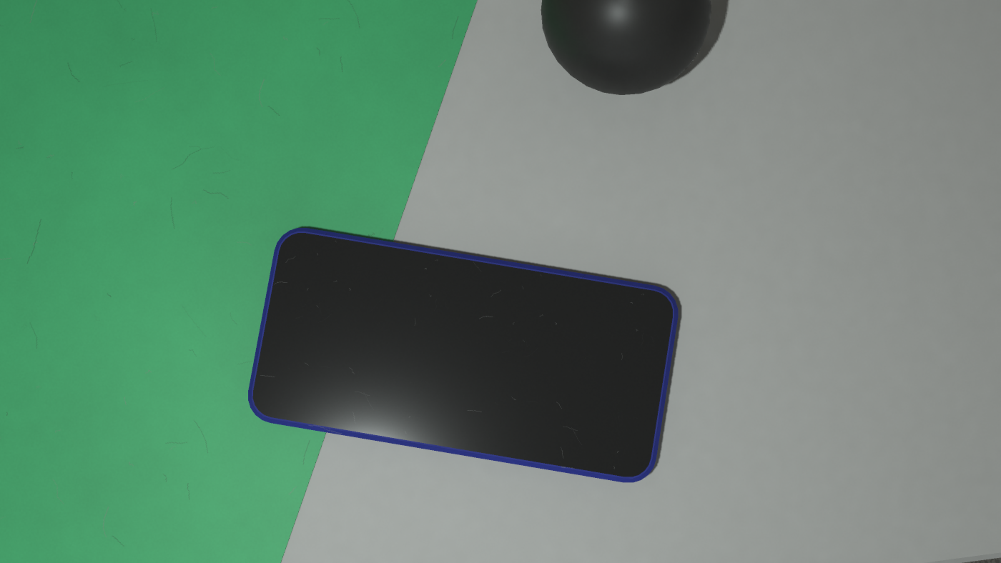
Prompt: what is distance of the phone seen at <464, 355> to the camera
Round it. Say it as you would aloud.
Response: Eighteen inches.

Prompt: Find the depth of the surface at <624, 66>. Round it. Say it as you would aloud.
Response: Seventeen inches.

Prompt: How far does the surface at <55, 543> lie from the point of view of this shot? Round it. Say it as you would aloud.
Response: Eighteen inches.

Prompt: Tell me the distance from the viewpoint to the surface at <538, 441>. Round it. Say it as you would aloud.
Response: Eighteen inches.

Prompt: The surface at <841, 308> — depth? Round it. Say it as you would aloud.
Response: Eighteen inches.

